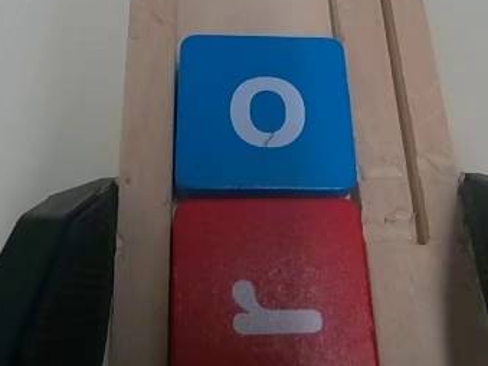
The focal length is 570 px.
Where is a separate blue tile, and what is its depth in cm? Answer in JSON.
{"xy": [264, 111], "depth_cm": 10.1}
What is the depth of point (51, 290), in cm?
7.1
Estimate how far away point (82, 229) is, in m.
0.085
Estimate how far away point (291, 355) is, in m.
0.084
